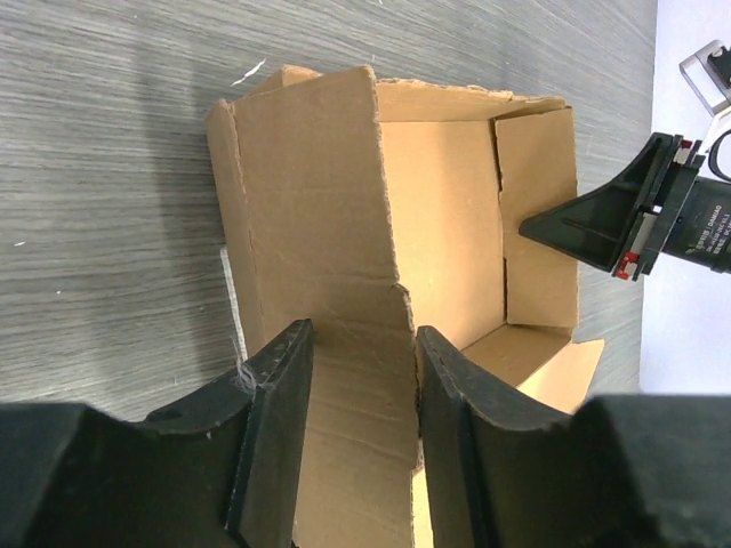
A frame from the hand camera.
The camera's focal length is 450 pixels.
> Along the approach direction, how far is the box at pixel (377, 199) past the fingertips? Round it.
2 cm
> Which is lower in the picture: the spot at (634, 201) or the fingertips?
the fingertips
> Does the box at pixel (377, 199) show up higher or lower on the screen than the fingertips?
higher
